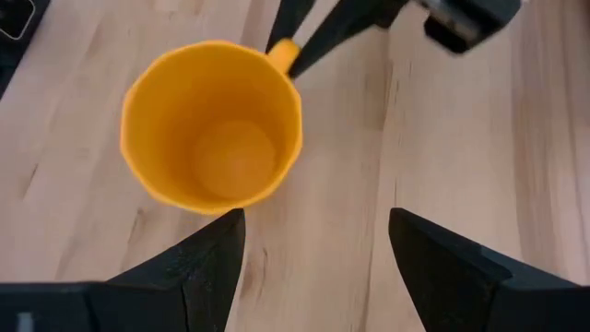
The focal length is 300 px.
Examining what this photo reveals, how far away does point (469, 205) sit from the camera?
237 millimetres

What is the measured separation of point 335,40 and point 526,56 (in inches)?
8.76

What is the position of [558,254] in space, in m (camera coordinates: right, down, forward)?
(0.202, 0.066, 0.226)

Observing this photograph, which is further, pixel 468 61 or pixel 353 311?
pixel 468 61

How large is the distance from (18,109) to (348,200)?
0.948 feet

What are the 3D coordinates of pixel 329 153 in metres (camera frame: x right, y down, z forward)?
(0.030, -0.012, 0.247)

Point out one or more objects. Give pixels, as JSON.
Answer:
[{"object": "orange mug", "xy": [212, 124]}]

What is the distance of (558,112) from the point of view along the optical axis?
0.859ft

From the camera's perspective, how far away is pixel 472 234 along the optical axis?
0.23 m

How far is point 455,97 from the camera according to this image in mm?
264

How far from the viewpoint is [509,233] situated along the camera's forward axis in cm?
23.0

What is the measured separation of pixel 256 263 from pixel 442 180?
0.16m

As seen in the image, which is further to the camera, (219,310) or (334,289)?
(334,289)

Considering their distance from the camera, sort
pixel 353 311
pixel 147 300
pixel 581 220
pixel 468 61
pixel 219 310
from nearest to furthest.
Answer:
1. pixel 147 300
2. pixel 219 310
3. pixel 353 311
4. pixel 581 220
5. pixel 468 61

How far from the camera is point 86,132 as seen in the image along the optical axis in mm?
249

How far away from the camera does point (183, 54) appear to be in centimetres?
15.2

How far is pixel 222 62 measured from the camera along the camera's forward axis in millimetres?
164

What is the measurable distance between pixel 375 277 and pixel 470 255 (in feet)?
0.54
